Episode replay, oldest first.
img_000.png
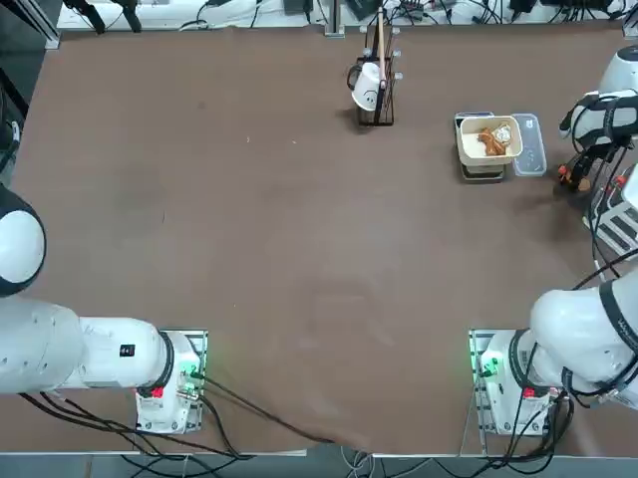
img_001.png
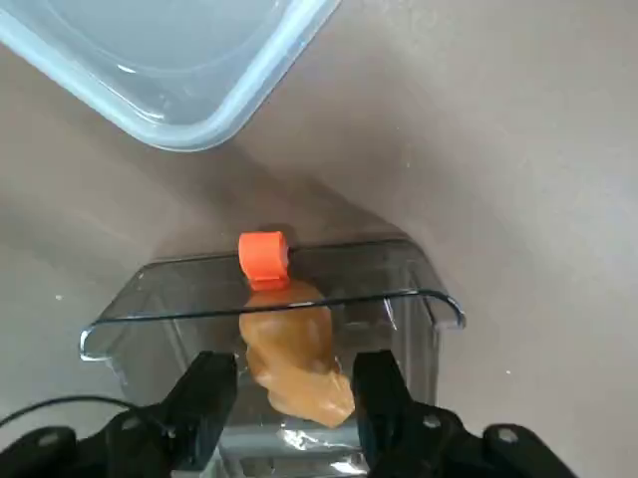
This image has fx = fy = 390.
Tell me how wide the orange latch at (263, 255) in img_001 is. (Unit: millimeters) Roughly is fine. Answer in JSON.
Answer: {"value_mm": 17}
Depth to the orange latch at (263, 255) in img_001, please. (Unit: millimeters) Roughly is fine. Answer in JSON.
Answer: {"value_mm": 135}
